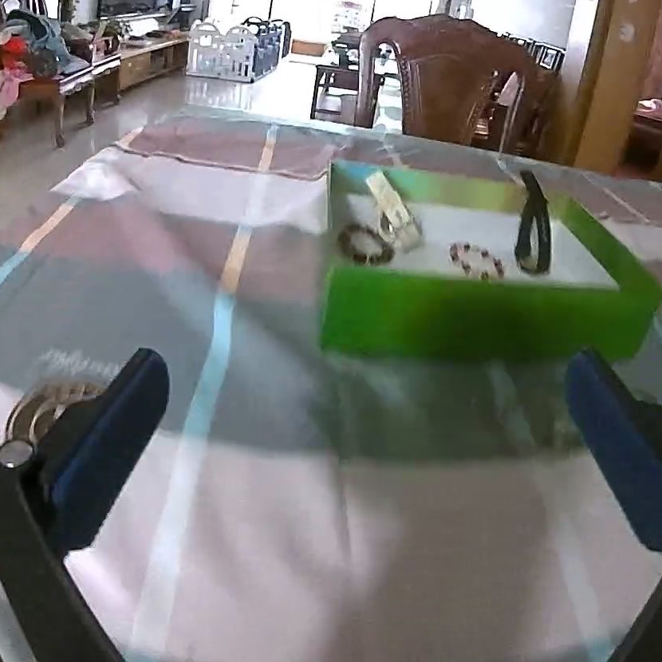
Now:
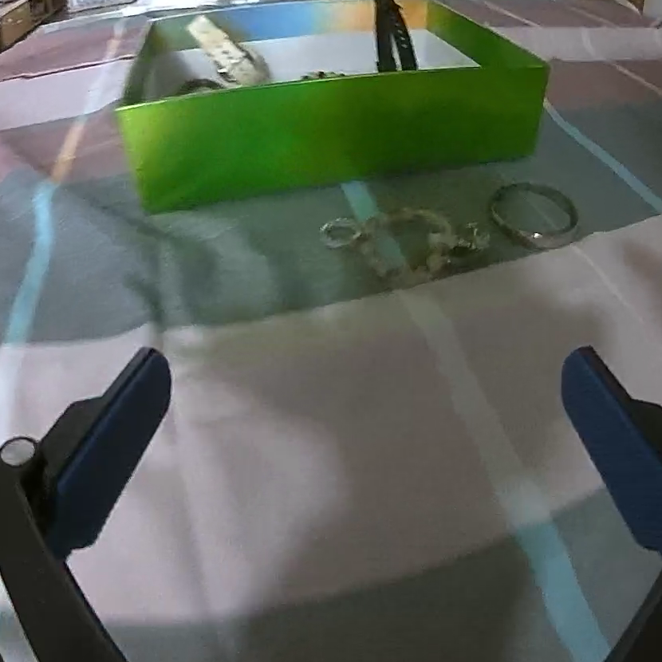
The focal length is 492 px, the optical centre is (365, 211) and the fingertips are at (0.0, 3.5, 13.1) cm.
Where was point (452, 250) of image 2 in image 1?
[571, 437]
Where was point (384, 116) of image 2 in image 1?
[535, 319]
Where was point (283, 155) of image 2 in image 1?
[445, 331]
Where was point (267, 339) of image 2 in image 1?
[424, 481]
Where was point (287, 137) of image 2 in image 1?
[451, 318]
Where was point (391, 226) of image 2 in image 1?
[524, 410]
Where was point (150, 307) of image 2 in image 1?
[328, 437]
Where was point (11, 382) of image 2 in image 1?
[191, 473]
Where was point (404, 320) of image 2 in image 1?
[530, 485]
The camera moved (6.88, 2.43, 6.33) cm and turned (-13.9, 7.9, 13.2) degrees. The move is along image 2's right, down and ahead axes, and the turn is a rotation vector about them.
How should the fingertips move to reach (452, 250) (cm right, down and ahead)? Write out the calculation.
Same point in image 1: (571, 437)
Lens distortion: too large to triangulate
Depth ~ 26.7 cm
Right of the camera = (x - centre x) * depth / focal length = (452 - 365) * 26.7 / 492 = 4.7 cm
Down from the camera = (y - centre y) * depth / focal length = (250 - 211) * 26.7 / 492 = 2.1 cm
From the fingertips = (right, down, depth) - fingertips = (4.7, 2.1, 26.7) - (0.0, 3.5, 13.1) = (4.7, -1.4, 13.6) cm
Between the fingers? no
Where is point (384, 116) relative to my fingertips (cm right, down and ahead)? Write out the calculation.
Same point in image 1: (535, 319)
Lens distortion: too large to triangulate
Depth ~ 29.2 cm
Right of the camera = (x - centre x) * depth / focal length = (384 - 365) * 29.2 / 492 = 1.1 cm
Down from the camera = (y - centre y) * depth / focal length = (116 - 211) * 29.2 / 492 = -5.6 cm
From the fingertips = (right, down, depth) - fingertips = (1.1, -5.6, 29.2) - (0.0, 3.5, 13.1) = (1.1, -9.1, 16.1) cm
Between the fingers? no
